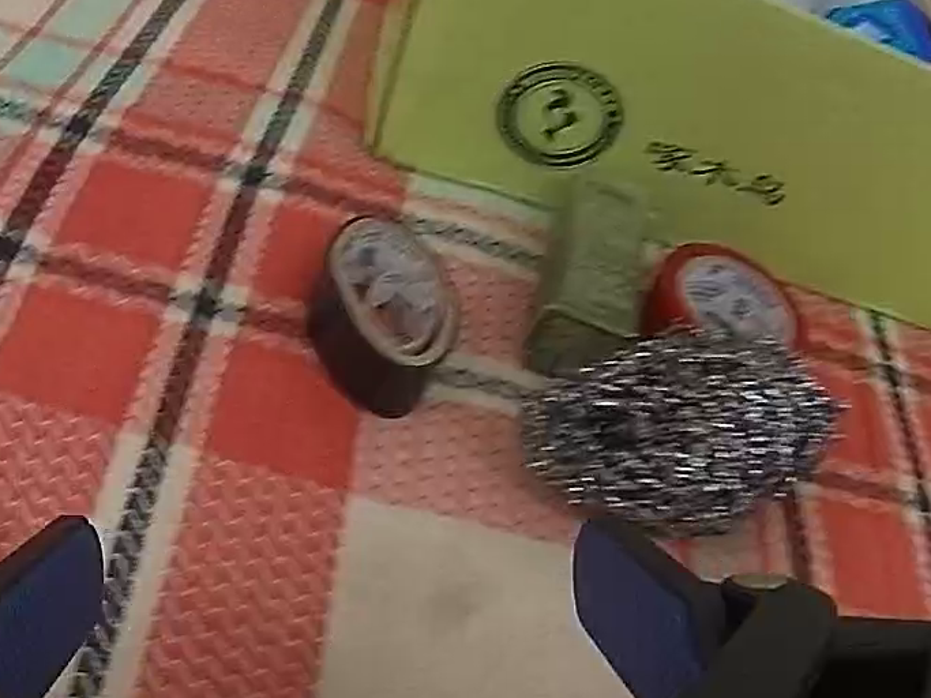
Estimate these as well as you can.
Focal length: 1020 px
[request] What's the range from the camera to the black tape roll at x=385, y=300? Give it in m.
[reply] about 0.228 m
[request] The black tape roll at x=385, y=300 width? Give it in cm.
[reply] about 3.4 cm
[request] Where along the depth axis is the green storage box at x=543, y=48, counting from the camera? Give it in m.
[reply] about 0.259 m
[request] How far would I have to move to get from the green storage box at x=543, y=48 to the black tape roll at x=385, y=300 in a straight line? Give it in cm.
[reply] about 8.5 cm
